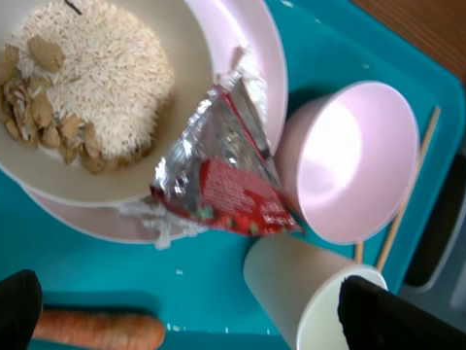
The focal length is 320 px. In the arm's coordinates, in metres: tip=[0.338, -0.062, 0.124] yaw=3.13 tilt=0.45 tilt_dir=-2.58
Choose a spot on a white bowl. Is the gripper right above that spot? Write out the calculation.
White bowl: pixel (64, 184)
Going straight down, the gripper lands at: (116, 186)
Offset right in the picture ≈ -0.032 m
Offset up in the picture ≈ 0.013 m
Picture right, in the arm's axes = (cos(yaw), sin(yaw)) = (cos(3.13), sin(3.13)) = (-1.000, 0.012)
Picture up, in the arm's axes = (-sin(yaw), cos(yaw)) = (-0.012, -1.000)
Move = offset right × picture right + offset up × picture up = -0.032 × (-1.000, 0.012) + 0.013 × (-0.012, -1.000) = (0.032, -0.013) m
Target = tip + move = (0.338, -0.062) + (0.032, -0.013) = (0.370, -0.075) m
Distance to move = √(0.032² + (-0.013)²) = 0.035 m
Lined up (within 0.02 m)? 0.035 ≥ 0.02, so no
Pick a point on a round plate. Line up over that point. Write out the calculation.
Round plate: pixel (236, 22)
Going straight down, the gripper lands at: (116, 186)
Offset right in the picture ≈ 0.078 m
Offset up in the picture ≈ 0.106 m
Picture right, in the arm's axes = (cos(yaw), sin(yaw)) = (cos(3.13), sin(3.13)) = (-1.000, 0.012)
Picture up, in the arm's axes = (-sin(yaw), cos(yaw)) = (-0.012, -1.000)
Move = offset right × picture right + offset up × picture up = 0.078 × (-1.000, 0.012) + 0.106 × (-0.012, -1.000) = (-0.079, -0.105) m
Target = tip + move = (0.338, -0.062) + (-0.079, -0.105) = (0.259, -0.167) m
Distance to move = √((-0.079)² + (-0.105)²) = 0.131 m
Lined up already (within 0.02 m)? 0.131 ≥ 0.02, so no
